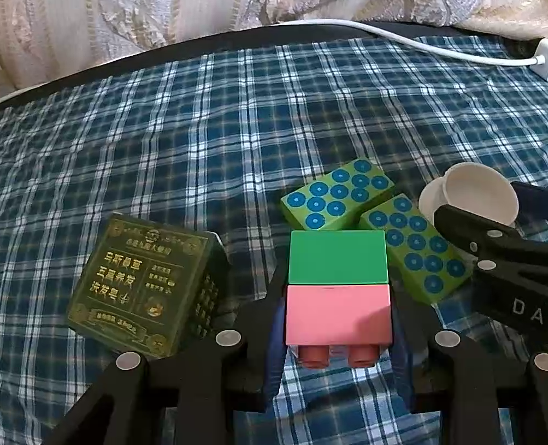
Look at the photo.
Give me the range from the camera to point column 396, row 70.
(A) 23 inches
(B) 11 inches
B
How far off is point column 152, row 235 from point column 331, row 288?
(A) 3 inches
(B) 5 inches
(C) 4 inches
C
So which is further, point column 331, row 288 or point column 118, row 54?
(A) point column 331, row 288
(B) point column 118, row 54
B
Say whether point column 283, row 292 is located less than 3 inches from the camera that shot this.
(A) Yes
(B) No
B
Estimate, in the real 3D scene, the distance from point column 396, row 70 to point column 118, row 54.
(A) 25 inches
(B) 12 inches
B
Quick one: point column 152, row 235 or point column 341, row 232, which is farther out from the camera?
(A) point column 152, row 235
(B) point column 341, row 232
A
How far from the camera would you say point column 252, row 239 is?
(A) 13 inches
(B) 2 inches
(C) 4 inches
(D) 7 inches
D
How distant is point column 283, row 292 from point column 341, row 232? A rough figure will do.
1 inch
